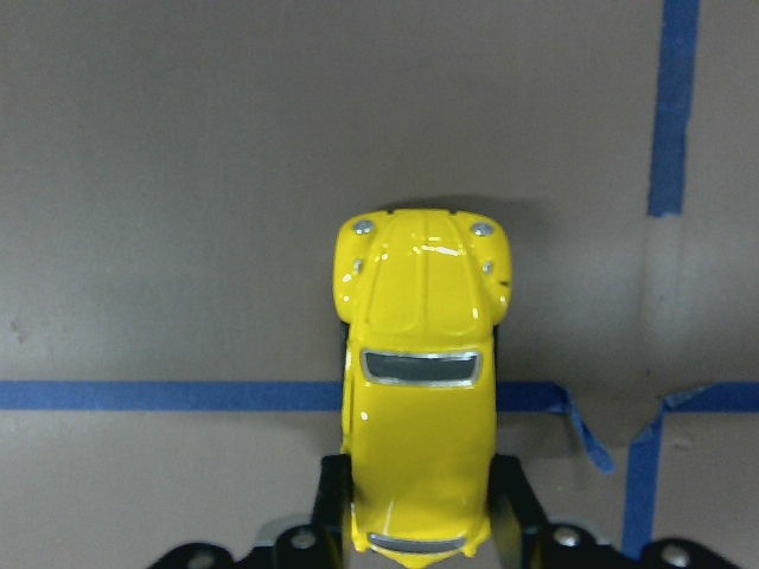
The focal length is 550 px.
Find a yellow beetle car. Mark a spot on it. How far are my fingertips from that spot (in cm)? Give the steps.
Where the fingertips would meet: pixel (424, 483), depth ≈ 16.0 cm
Yellow beetle car: pixel (422, 275), depth ≈ 13.8 cm
Ahead = object depth - fingertip depth = 13.8 - 16.0 = -2.2 cm
Right of the fingertips ≈ -0.2 cm
Down from the fingertips ≈ -6.1 cm
Total distance = √(ahead² + right² + down²) = √((-2.2)² + (-0.2)² + (-6.1)²) = 6.5 cm
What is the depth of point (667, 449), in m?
0.176
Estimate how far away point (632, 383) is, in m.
0.172
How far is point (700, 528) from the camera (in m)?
0.181
